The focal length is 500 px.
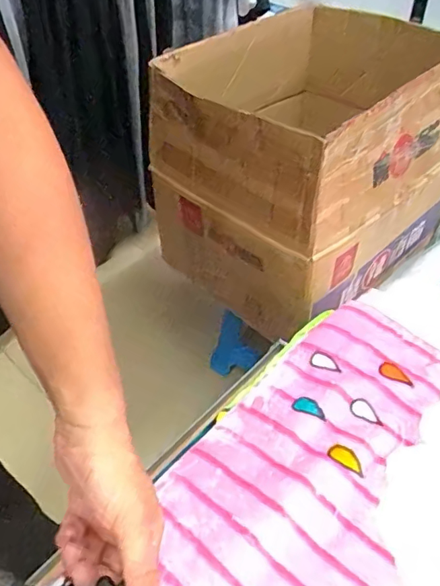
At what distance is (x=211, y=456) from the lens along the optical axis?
2.167ft

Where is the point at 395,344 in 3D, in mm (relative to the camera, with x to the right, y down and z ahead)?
(253, 73, 738)

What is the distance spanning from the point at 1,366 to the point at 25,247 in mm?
1366

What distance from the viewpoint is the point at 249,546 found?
0.564 meters

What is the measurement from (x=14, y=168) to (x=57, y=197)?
31mm

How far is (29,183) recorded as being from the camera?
1.019 feet

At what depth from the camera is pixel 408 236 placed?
107.8 cm

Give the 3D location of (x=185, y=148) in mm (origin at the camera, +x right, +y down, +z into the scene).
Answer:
(-61, -252, 856)

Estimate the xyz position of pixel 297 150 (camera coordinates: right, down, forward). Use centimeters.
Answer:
(10.7, -19.8, 68.2)

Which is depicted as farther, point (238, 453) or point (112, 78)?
point (112, 78)

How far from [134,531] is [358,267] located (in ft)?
2.299

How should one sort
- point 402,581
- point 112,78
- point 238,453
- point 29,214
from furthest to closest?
point 112,78 → point 238,453 → point 402,581 → point 29,214

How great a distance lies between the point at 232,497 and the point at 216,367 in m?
0.877

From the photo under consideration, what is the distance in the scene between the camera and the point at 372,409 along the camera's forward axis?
68.3 cm

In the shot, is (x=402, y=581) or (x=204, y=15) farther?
(x=204, y=15)

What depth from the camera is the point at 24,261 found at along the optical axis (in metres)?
0.328

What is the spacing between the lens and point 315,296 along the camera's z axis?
2.741 ft

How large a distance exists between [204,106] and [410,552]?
647mm

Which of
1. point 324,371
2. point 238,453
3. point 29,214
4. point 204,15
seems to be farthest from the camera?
point 204,15

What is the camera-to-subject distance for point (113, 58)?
133.5 centimetres

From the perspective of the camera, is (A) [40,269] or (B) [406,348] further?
(B) [406,348]

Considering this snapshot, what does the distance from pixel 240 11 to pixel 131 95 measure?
1.567ft

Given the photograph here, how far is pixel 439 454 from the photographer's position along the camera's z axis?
2.123ft
